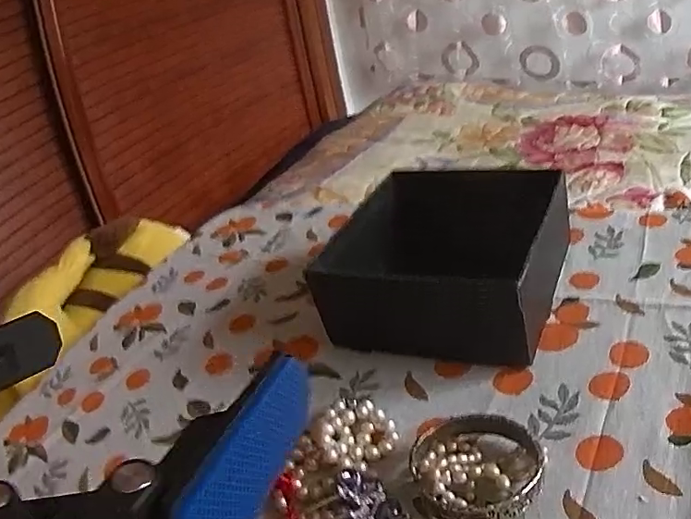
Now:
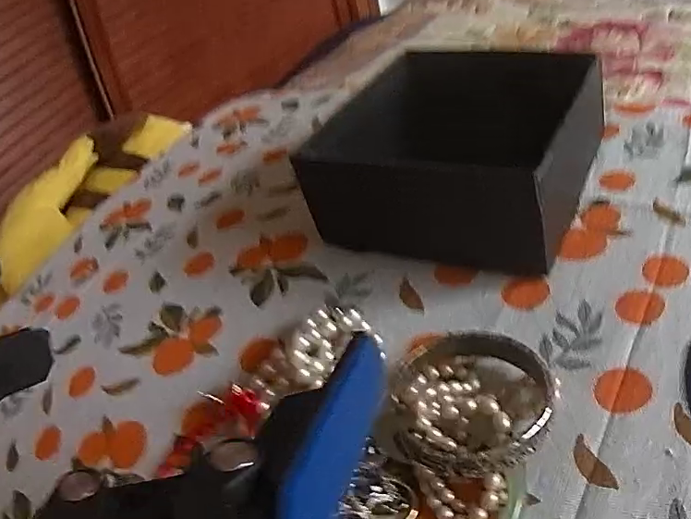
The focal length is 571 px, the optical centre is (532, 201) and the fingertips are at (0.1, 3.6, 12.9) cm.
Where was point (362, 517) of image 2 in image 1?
out of view
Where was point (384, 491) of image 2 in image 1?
out of view
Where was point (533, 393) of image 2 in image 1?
[526, 460]
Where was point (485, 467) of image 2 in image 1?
[493, 518]
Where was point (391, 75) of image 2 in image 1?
[380, 195]
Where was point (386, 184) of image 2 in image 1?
[391, 296]
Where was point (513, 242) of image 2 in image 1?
[499, 340]
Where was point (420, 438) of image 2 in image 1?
[437, 501]
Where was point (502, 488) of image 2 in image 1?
out of view
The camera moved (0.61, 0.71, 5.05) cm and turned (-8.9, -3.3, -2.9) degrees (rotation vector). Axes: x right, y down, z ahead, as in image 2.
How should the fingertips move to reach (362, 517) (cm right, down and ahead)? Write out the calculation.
Same point in image 1: out of view, so can't triangulate
Estimated depth ≈ 15.8 cm
Right of the camera ≈ -5.5 cm
Down from the camera ≈ 10.2 cm
Offset = (right, down, depth) - fingertips = (-5.5, 10.2, 15.8) - (0.1, 3.6, 12.9) = (-5.6, 6.6, 2.9) cm
Is that point where the fingertips would close? no
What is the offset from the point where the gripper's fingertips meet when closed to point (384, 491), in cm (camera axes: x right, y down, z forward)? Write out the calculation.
Same point in image 1: out of view, so can't triangulate
Estimated depth ≈ 17.0 cm
Right of the camera ≈ -5.0 cm
Down from the camera ≈ 9.8 cm
Offset = (right, down, depth) - fingertips = (-5.0, 9.8, 17.0) - (0.1, 3.6, 12.9) = (-5.1, 6.2, 4.1) cm
Is that point where the fingertips would close? no
